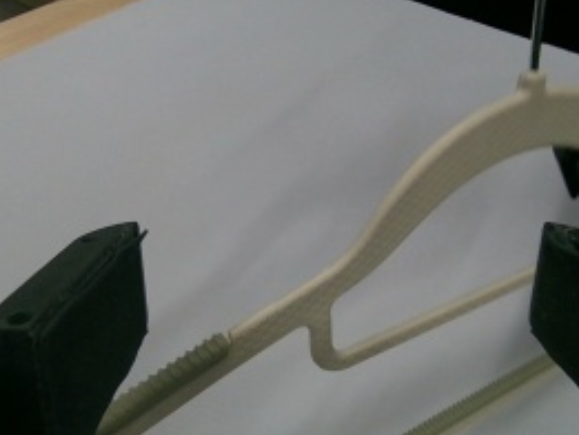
Identify the one closer to the camera: the spot at pixel <471, 214> or the spot at pixel <180, 287>. Reply in plain English. The nearer to the camera, of the spot at pixel <471, 214> and the spot at pixel <180, 287>, is the spot at pixel <180, 287>.
I wonder if the spot at pixel <216, 109> is further away from the camera than the spot at pixel <415, 285>. Write 1 for yes and 0 for no. 1
Camera-to-spot at pixel <129, 296> range? Answer in cm. Reply in plain English. The spot at pixel <129, 296> has a depth from the camera of 8.7 centimeters.
